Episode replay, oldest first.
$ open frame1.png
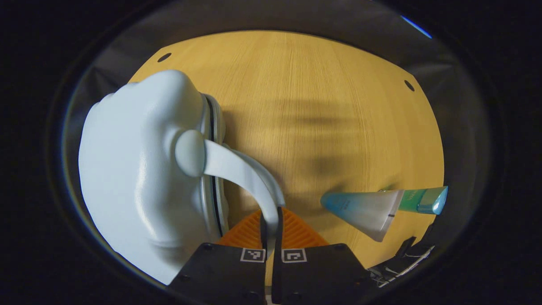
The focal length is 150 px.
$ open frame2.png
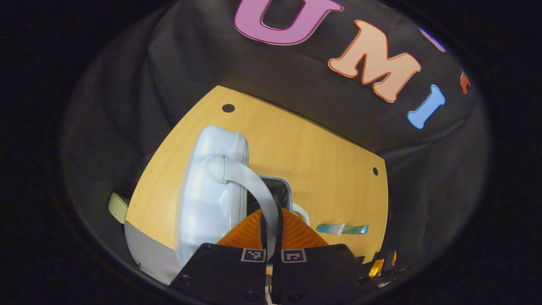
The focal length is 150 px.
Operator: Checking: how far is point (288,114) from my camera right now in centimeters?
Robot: About 65.1 centimetres.
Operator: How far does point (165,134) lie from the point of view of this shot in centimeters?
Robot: About 81.2 centimetres.
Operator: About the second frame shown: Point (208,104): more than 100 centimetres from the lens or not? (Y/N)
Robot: N.
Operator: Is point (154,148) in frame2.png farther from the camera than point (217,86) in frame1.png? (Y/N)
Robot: Y.
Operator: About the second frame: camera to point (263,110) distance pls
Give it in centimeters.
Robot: About 61.7 centimetres.
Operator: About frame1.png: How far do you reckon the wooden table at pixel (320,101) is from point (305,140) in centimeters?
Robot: About 9.1 centimetres.
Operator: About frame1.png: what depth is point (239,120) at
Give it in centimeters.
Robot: About 21.7 centimetres.
